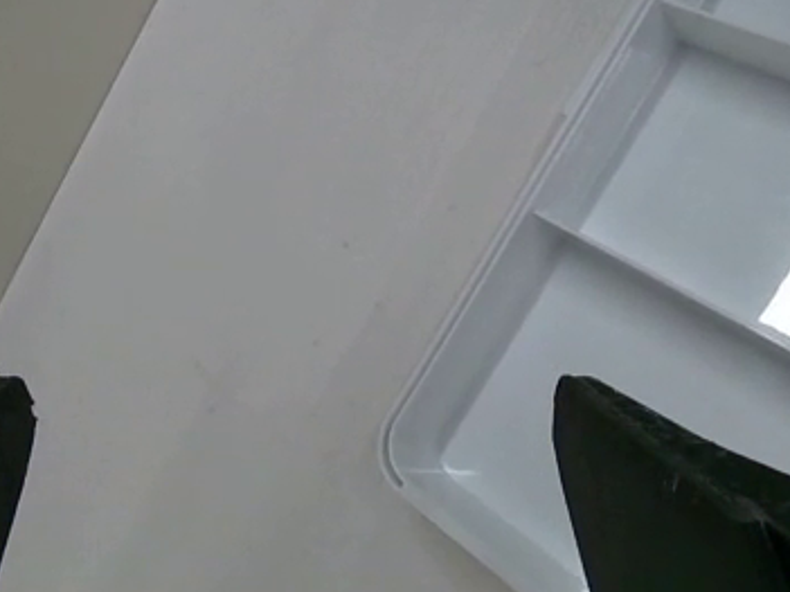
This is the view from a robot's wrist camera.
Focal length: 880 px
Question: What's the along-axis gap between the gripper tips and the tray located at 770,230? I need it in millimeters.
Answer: approx. 116mm

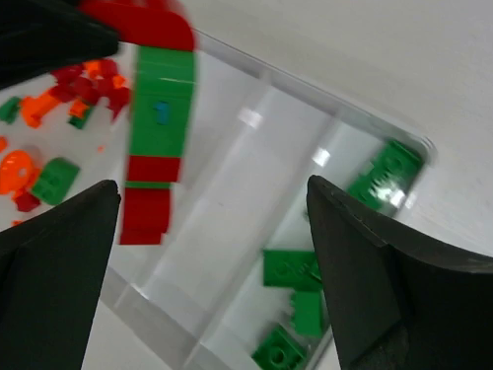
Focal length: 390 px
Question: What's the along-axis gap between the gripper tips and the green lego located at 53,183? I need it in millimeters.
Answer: approx. 151mm

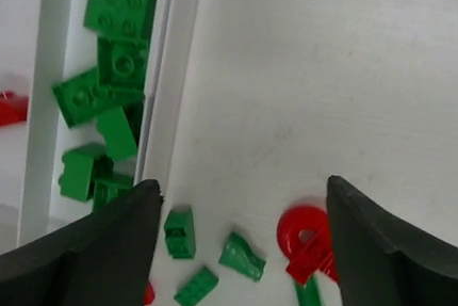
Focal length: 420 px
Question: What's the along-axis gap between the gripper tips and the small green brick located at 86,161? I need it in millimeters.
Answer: approx. 77mm

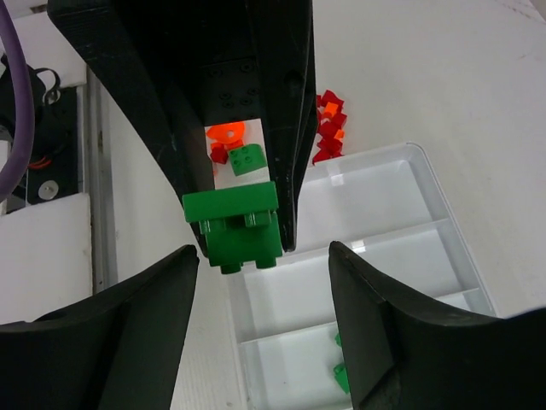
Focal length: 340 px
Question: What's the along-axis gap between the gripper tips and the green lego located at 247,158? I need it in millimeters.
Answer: approx. 264mm

